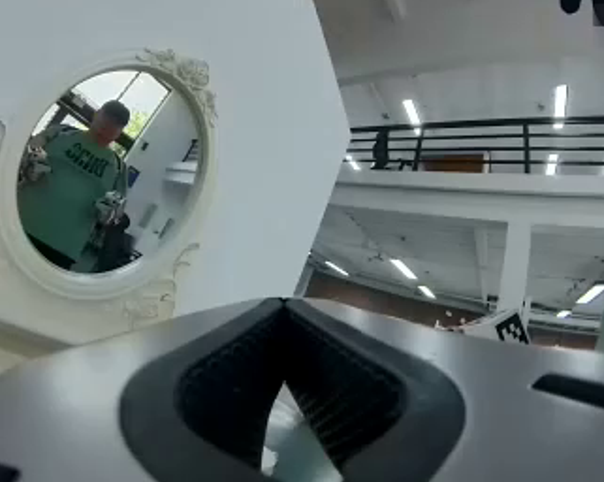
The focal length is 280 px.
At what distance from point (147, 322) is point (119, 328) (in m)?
0.079

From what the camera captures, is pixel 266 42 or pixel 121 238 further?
pixel 266 42

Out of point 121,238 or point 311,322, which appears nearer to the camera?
point 311,322

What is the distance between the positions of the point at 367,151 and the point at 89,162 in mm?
3458

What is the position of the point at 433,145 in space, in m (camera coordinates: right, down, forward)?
(1.644, -1.100, 3.186)

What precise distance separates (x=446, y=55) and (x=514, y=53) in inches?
42.16

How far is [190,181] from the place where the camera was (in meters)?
0.792

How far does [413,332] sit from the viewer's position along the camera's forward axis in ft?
0.292

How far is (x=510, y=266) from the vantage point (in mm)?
2190

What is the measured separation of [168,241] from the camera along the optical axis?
763mm

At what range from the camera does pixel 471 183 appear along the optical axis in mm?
2570

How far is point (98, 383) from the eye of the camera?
0.059 m

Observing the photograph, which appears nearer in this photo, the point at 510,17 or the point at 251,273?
the point at 251,273

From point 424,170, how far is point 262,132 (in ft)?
9.192

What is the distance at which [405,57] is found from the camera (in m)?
3.802

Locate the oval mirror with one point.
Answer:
(108,170)

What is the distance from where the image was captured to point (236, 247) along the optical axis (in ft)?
3.067

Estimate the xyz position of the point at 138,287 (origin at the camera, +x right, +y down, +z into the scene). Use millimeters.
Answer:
(-421, 138, 700)
